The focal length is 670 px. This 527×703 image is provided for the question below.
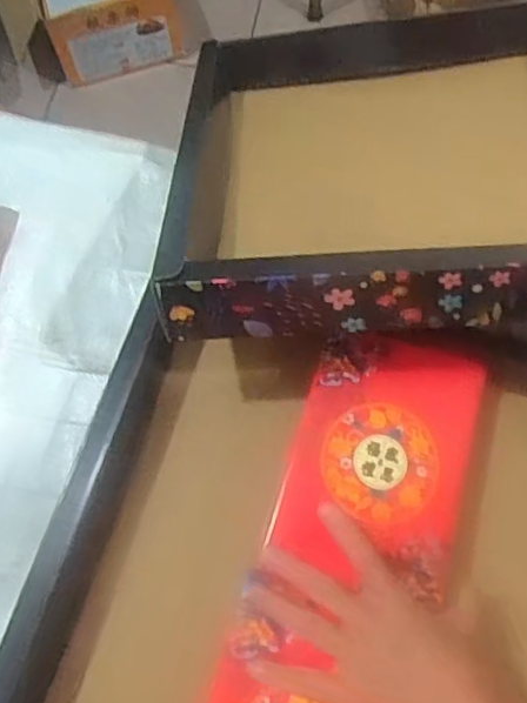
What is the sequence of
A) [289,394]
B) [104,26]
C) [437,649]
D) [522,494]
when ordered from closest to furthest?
[437,649], [522,494], [289,394], [104,26]

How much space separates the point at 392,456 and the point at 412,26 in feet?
1.60

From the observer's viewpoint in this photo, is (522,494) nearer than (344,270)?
No

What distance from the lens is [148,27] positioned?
1.37m

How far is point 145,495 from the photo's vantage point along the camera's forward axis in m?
0.56

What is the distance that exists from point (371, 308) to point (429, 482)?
0.463 feet

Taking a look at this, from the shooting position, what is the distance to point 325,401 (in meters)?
0.51

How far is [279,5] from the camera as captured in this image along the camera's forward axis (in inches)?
63.97

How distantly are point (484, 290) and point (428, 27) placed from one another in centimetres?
41.3

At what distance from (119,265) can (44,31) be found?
984 millimetres

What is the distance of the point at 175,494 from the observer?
1.849 feet

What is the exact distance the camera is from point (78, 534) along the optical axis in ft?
1.77

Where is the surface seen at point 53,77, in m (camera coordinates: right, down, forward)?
(-0.457, -0.598, 1.435)

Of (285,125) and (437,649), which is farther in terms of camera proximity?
(285,125)

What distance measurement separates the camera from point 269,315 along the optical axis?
0.45 meters

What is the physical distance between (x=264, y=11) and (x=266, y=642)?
5.261 ft

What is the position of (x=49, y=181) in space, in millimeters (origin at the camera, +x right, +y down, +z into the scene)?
(-198, -158, 621)

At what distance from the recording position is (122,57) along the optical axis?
1.42 metres

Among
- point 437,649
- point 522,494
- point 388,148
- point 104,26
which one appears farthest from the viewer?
point 104,26

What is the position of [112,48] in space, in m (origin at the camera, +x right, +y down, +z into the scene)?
(-0.323, -0.646, 1.394)

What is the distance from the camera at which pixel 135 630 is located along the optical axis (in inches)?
20.79

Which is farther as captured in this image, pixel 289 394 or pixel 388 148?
pixel 388 148

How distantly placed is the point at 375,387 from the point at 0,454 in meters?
0.30
